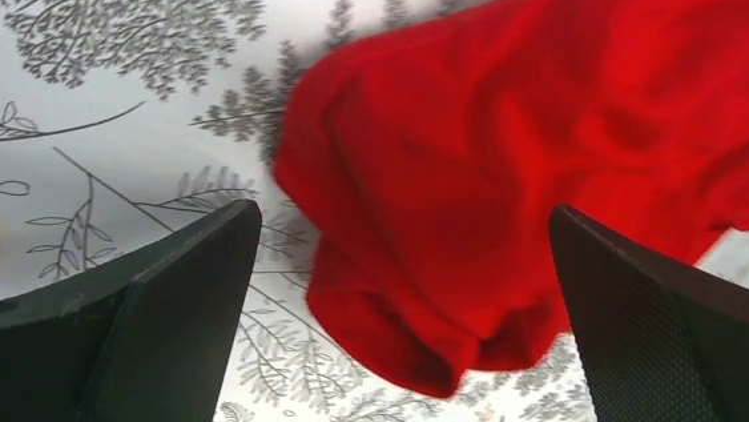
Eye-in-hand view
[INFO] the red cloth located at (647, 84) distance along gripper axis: 3.9 cm
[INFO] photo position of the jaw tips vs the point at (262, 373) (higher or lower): Higher
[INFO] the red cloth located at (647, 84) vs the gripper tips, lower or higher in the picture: Higher
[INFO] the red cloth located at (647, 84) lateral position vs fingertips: Right by 7.8 cm
